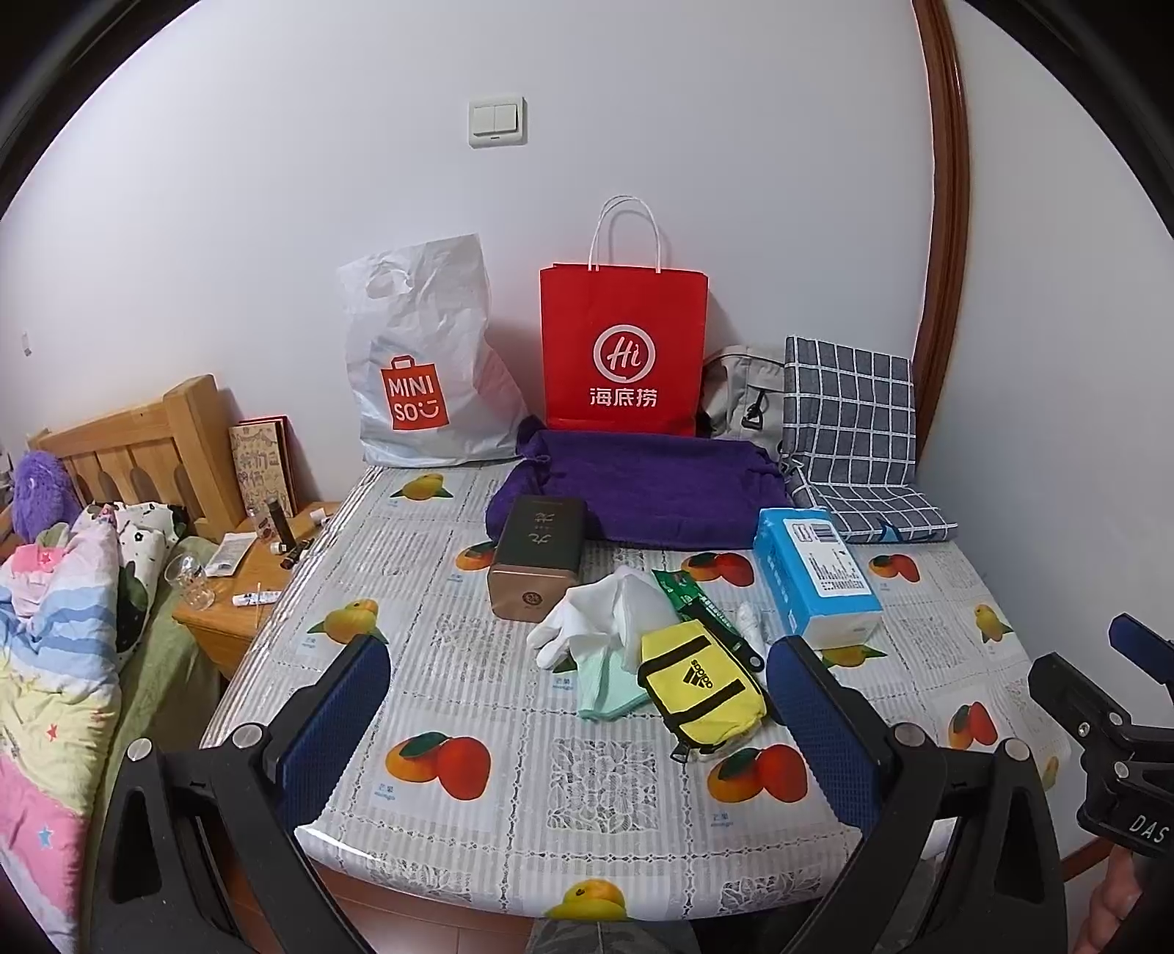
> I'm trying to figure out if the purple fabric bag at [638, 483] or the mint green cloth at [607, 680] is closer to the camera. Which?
mint green cloth
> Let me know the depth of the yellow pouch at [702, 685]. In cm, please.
31.0
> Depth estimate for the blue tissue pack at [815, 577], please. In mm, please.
380
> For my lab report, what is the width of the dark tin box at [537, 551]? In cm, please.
7.8
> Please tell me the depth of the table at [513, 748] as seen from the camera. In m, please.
0.309
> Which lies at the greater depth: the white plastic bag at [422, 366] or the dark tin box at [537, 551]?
white plastic bag
